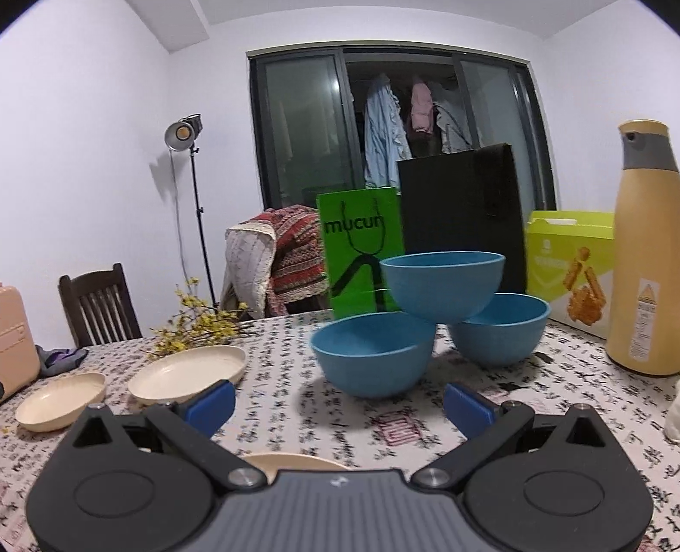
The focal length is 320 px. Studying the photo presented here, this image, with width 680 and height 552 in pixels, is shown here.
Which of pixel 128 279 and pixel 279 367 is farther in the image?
pixel 128 279

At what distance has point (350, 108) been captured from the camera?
6.770 ft

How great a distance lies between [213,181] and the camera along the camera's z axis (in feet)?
6.193

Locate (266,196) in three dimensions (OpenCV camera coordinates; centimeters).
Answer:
(-49.1, -53.5, 206.9)

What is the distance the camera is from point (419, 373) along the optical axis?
324 millimetres

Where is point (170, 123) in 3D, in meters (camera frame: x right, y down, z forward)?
(-1.154, -1.079, 1.807)

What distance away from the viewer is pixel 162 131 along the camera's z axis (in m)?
1.739

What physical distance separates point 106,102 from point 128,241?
0.736 m

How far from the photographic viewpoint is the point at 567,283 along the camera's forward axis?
0.442 meters

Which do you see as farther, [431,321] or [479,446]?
[431,321]

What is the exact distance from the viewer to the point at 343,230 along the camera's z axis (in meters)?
0.666

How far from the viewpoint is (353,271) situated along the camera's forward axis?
0.682 metres

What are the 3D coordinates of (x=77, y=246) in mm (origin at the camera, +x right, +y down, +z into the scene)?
(-994, -141, 914)

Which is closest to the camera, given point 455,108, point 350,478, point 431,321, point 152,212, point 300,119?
point 350,478

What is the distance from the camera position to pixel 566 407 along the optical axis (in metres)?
0.245

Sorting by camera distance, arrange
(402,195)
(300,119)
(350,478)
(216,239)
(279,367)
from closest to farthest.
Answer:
1. (350,478)
2. (279,367)
3. (402,195)
4. (216,239)
5. (300,119)

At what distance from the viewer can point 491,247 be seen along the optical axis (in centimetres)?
58.2

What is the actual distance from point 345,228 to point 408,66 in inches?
98.36

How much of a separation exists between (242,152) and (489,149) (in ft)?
5.753

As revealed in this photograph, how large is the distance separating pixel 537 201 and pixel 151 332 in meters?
2.937

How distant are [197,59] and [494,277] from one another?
2.511 m

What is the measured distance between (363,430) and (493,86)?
9.432 feet

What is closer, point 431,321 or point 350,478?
point 350,478
